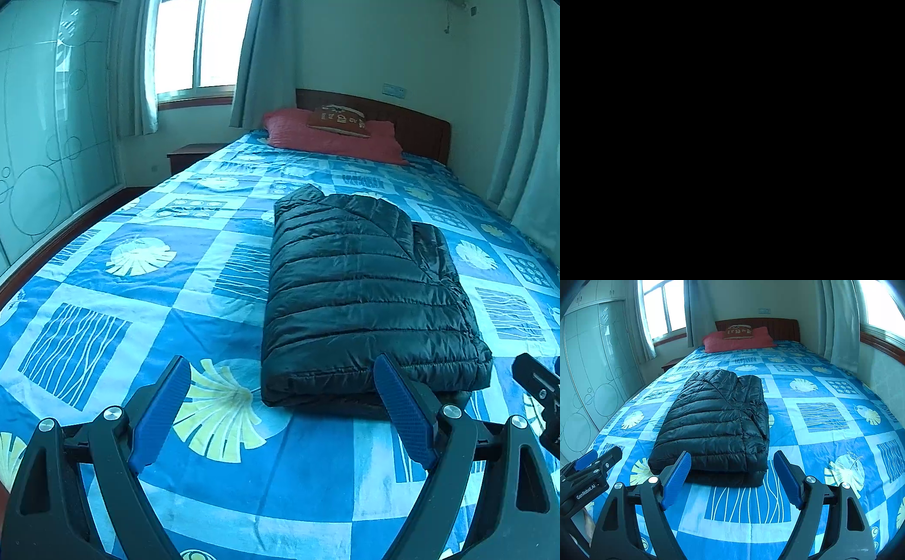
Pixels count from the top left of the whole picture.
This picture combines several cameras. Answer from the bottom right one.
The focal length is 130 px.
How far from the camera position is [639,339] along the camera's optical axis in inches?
60.49

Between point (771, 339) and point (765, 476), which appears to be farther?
point (771, 339)

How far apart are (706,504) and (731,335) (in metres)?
1.547

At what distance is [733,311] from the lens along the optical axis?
137.3 cm

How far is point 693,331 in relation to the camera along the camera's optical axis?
4.876 ft

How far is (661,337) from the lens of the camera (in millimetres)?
1735

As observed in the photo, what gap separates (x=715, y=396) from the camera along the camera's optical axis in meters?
0.320

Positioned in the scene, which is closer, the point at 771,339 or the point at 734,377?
the point at 734,377

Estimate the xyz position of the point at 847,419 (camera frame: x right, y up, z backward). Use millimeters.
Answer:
(384, -1, -324)

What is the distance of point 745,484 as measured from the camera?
233 millimetres

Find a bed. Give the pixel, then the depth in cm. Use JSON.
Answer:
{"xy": [808, 418], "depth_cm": 36.5}

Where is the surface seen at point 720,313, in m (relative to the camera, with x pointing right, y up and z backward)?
(-0.187, 1.456, -1.397)

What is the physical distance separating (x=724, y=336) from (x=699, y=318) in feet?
1.772

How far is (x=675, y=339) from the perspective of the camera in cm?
166.7

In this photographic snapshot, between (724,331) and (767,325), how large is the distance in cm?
59.8

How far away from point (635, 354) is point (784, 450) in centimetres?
273.2

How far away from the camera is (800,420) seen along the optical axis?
364 millimetres

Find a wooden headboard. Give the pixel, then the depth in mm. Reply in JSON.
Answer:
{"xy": [778, 328], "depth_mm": 1411}

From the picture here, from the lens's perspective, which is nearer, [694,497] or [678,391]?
[694,497]
